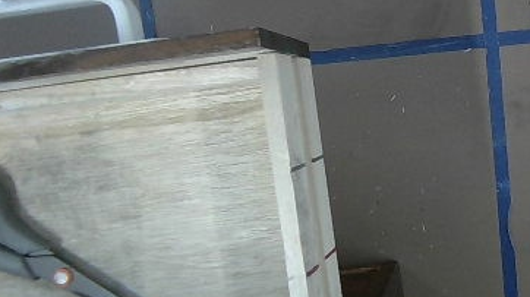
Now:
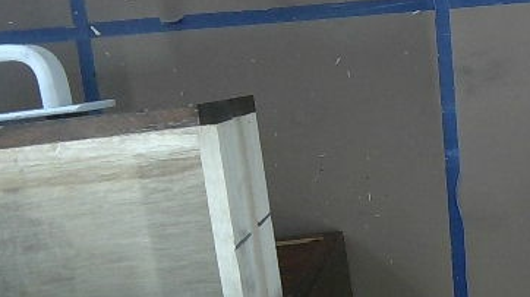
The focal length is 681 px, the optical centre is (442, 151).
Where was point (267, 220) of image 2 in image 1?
[332, 251]
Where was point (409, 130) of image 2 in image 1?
[461, 163]
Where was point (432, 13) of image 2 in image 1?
[483, 51]
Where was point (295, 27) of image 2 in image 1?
[353, 66]
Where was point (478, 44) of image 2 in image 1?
[527, 80]
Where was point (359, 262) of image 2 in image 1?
[414, 290]
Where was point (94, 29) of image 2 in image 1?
hidden
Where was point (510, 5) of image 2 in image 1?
out of view
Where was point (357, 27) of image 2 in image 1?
[412, 65]
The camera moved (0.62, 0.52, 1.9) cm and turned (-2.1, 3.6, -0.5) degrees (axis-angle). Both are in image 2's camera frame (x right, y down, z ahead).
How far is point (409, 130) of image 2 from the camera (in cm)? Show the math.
In image 1: (461, 163)
Lens distortion: small
With the camera's turn undone = (461, 163) rotated by (2.1, -3.6, 0.5) degrees = (418, 138)
Parallax in x = 418 - 409 = 9 px, too small to triangulate
Depth by eye ~ 46.8 cm
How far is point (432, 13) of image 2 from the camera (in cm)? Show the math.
In image 1: (483, 51)
Lens distortion: small
With the camera's turn undone = (483, 51) rotated by (2.1, -3.6, 0.5) degrees = (441, 26)
Parallax in y = 26 - 13 = 13 px
Pixels from centre = 26 - 151 = -125 px
Depth = (focal length * move down - pixels from centre * move ahead) / parallax = (681 * 0.52 - (-125) * 1.9) / 13 = (354.12 - (-237.5)) / 13 = 591.62 / 13 = 45.5 cm
